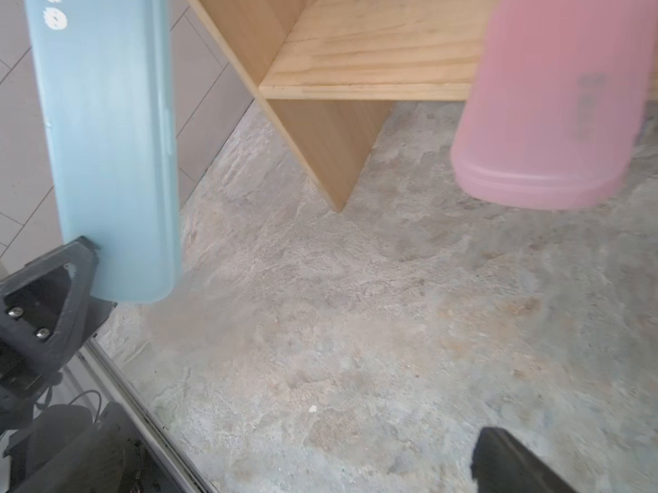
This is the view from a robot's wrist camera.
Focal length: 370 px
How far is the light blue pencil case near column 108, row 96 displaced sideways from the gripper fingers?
left 4.4 in
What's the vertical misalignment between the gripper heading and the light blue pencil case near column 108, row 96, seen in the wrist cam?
up 2.2 in
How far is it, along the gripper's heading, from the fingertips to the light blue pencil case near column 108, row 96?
roughly 6.4 in
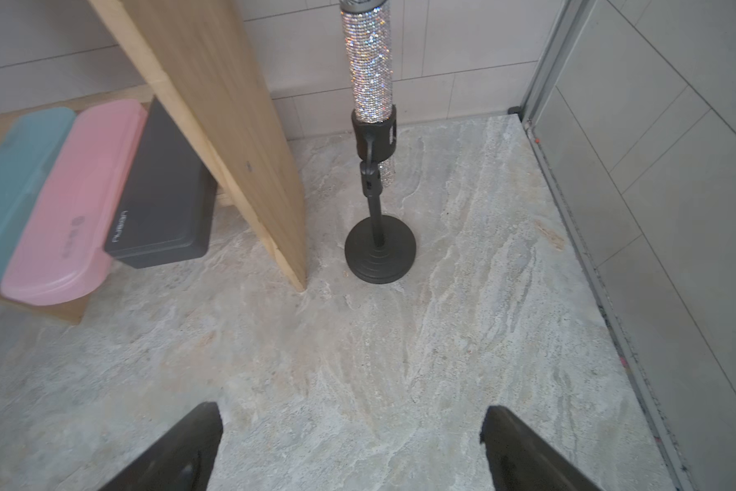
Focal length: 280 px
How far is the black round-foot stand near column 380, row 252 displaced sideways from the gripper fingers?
right 1.7 in
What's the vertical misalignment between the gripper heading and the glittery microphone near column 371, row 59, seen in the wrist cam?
up 4.8 in
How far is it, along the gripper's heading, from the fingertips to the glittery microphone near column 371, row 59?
roughly 8.5 in
